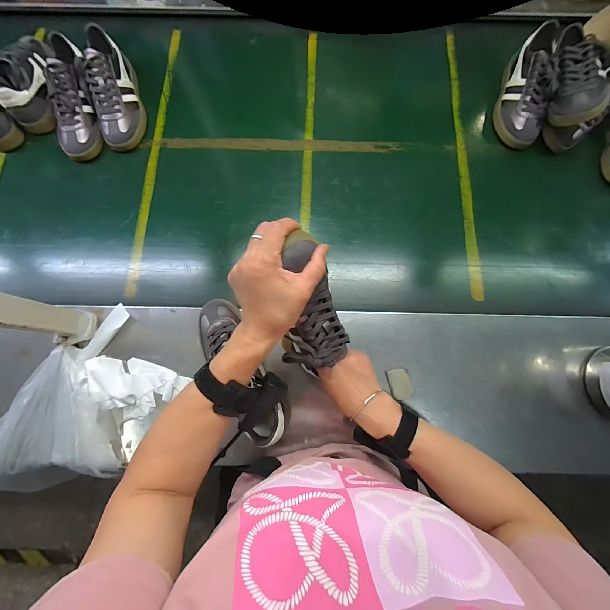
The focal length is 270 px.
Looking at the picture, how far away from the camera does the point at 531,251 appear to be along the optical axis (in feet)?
2.310

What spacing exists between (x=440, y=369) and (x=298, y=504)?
0.371m

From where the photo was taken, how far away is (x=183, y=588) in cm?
18.6

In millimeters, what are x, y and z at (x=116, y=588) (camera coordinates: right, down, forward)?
(-127, 191, 182)

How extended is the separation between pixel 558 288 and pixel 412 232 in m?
0.328

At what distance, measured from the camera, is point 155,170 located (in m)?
0.614

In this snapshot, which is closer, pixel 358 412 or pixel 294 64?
pixel 358 412

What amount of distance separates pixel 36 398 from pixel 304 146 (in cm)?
70.7

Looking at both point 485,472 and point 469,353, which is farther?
point 469,353

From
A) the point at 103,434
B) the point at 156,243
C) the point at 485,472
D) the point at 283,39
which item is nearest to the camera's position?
the point at 485,472

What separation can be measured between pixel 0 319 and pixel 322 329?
1.354 feet

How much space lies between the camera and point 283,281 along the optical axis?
0.861ft

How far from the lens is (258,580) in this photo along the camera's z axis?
0.585ft

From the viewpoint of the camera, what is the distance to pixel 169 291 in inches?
21.37

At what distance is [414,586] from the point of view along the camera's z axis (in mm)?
185

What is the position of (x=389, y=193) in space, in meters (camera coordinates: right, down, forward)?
(0.184, -0.242, 0.588)

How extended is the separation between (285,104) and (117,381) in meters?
0.841

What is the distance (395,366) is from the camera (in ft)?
1.626

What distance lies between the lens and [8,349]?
491mm

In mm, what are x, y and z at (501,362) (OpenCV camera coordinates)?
(362, 105, 499)

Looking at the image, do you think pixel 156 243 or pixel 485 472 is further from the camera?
pixel 156 243

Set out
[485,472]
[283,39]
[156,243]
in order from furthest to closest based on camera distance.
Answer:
[283,39], [156,243], [485,472]

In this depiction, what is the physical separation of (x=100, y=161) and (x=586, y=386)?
1.111 meters
